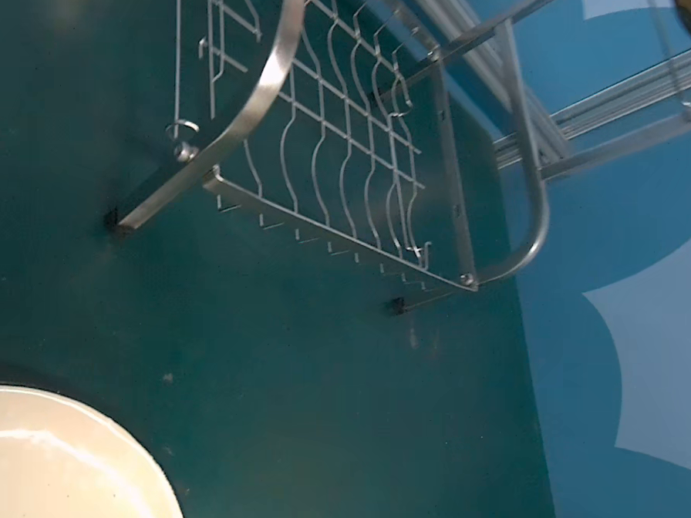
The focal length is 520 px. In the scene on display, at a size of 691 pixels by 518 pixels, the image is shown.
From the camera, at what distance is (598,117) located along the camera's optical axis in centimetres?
84.1

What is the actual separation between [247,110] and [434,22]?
46.6cm

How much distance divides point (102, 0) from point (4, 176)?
0.141m

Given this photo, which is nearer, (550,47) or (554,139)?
(550,47)

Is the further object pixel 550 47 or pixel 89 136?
pixel 550 47

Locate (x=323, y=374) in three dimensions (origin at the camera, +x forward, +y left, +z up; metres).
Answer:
(0.406, 0.020, -0.087)

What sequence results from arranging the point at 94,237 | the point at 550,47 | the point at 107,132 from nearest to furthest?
the point at 94,237
the point at 107,132
the point at 550,47

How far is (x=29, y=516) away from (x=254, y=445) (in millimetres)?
147

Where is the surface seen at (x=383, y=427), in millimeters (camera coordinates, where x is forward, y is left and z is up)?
(452, -31, -139)

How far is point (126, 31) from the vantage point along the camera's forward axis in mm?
336

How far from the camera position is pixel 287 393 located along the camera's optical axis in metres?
0.367

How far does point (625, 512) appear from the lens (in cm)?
72.0

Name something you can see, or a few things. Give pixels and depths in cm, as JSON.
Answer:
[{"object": "cream floral plate", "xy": [47, 517], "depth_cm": 21.2}]

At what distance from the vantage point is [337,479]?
0.387 meters

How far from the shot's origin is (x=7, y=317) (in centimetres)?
23.1

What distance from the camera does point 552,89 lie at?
0.828 m

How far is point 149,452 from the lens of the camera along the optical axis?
27.0 centimetres

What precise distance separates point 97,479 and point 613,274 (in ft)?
2.485
